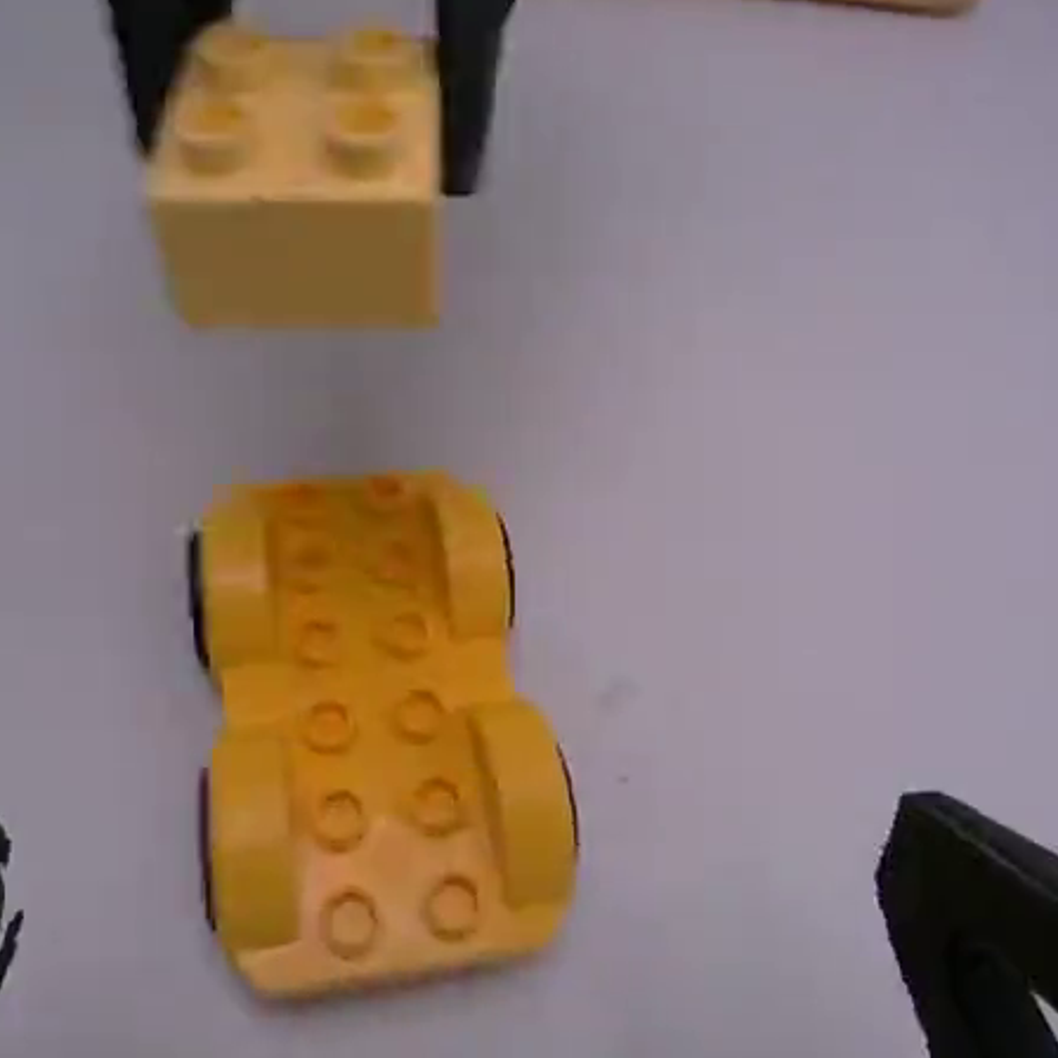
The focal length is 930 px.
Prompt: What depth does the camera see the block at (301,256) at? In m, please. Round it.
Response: The depth is 0.10 metres.

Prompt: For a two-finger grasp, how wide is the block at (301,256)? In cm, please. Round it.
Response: Around 3 centimetres, I'd say.

